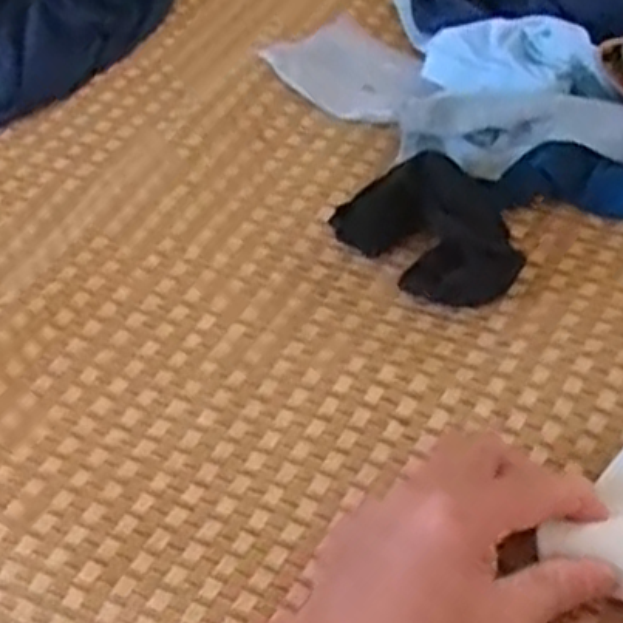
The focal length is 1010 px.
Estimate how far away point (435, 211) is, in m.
0.556
